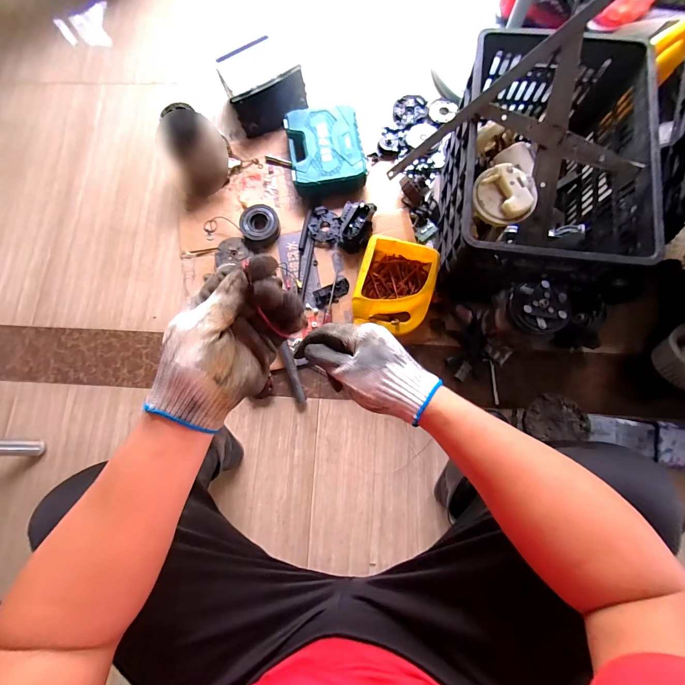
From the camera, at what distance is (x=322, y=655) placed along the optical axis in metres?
0.353

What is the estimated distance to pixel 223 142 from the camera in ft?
3.058

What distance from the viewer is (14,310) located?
3.066ft

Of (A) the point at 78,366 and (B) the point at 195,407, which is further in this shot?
(A) the point at 78,366

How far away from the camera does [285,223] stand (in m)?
0.929

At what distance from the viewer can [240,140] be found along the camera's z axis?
1.009 metres

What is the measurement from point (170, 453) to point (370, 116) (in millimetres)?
1055

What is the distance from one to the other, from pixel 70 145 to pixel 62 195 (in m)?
0.179

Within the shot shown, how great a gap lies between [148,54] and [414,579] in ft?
5.318

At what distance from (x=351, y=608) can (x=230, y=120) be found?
49.02 inches

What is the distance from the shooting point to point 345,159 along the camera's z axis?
2.894ft

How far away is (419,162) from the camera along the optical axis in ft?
2.969

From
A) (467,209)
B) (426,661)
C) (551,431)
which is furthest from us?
(551,431)

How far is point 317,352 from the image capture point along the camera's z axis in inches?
13.12

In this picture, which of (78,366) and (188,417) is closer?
(188,417)

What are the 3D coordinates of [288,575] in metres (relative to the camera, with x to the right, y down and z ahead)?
(-0.072, 0.313, 0.440)

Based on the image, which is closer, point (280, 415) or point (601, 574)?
point (601, 574)

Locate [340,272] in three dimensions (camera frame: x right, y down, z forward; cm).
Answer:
(-0.6, -18.7, 88.2)

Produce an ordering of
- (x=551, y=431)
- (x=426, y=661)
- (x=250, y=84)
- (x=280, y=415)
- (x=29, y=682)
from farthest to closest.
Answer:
(x=250, y=84), (x=280, y=415), (x=551, y=431), (x=426, y=661), (x=29, y=682)

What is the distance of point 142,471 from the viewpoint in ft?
0.866

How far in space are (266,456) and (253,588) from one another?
408mm

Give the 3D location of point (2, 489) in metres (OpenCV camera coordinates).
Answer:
(-0.868, 0.375, 0.839)

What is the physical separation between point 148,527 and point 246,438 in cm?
55.8
